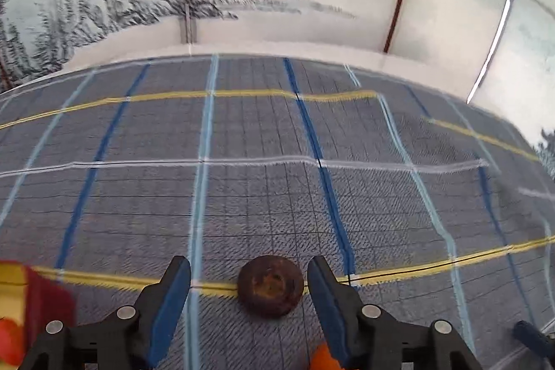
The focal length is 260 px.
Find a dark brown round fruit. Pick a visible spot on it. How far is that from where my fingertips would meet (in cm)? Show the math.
Where the fingertips would meet: pixel (250, 263), depth ≈ 13.1 cm
Dark brown round fruit: pixel (269, 282), depth ≈ 13.5 cm
Ahead = object depth - fingertip depth = 13.5 - 13.1 = 0.4 cm
Right of the fingertips ≈ 1.0 cm
Down from the fingertips ≈ 1.2 cm
Distance = sqrt(ahead^2 + right^2 + down^2) = sqrt(0.4^2 + 1.0^2 + 1.2^2) = 1.6 cm
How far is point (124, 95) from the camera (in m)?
0.283
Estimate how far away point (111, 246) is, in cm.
16.4
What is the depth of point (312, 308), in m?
0.147
